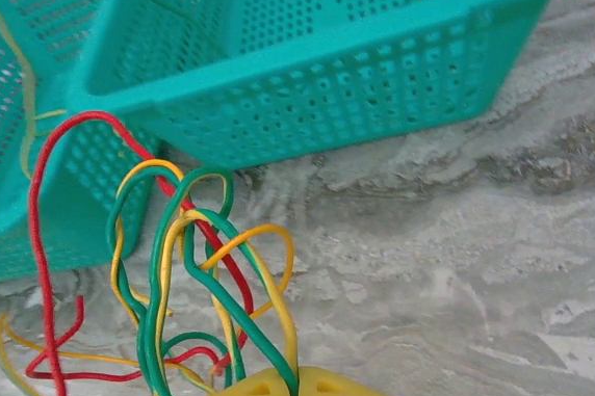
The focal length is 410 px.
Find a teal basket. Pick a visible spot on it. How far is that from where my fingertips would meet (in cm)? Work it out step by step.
Where the fingertips would meet: pixel (294, 390), depth ≈ 9.3 cm
Teal basket: pixel (244, 75), depth ≈ 17.5 cm
Forward = object depth − fingertip depth = 17.5 − 9.3 = 8.2 cm
Right of the fingertips ≈ -2.0 cm
Down from the fingertips ≈ -10.5 cm
Distance = √(forward² + right² + down²) = √(8.2² + (-2.0)² + (-10.5)²) = 13.5 cm
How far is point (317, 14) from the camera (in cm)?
35.5
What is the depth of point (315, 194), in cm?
26.9
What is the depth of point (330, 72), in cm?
18.9
